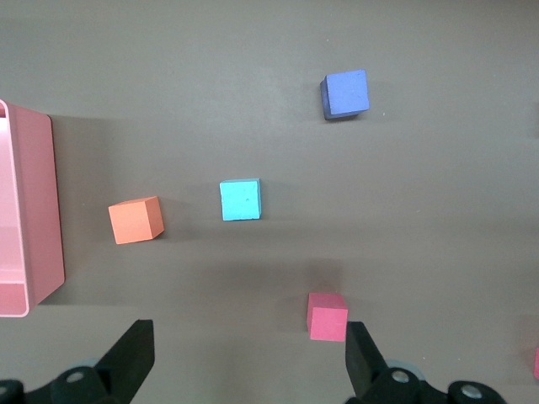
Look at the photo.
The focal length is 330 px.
The gripper's maximum opening is 50 mm. Is the orange cube at (136, 219) narrow enough to go between the fingers? Return a boolean.
False
The pink tray at (30, 237) is the destination. Which way should the orange cube at (136, 219) be pushed: left or right?
Left
With the blue block at (240, 194) as the goal, is the required motion of the pink tray at (30, 237) to the left or to the right in the image?
Right
Would the blue block at (240, 194) turn out too wide for fingers spreading to 41 mm? Return a boolean.
True
